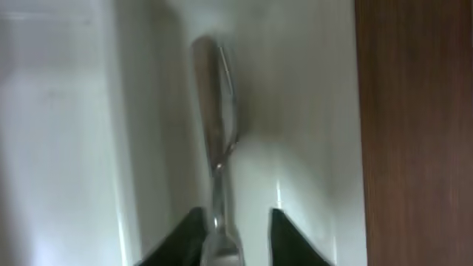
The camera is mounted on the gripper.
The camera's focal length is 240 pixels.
**Is the metal utensil @ x=213, y=111 left or right of the gripper, and by how much?**
1.4 cm left

**Looking down the gripper's axis, how far ahead of the tips is the metal utensil @ x=213, y=111?**
7.4 cm

**Relative to the claw's center line in the wrist camera, how far up or down is the metal utensil @ x=213, y=111?**
1.9 cm up

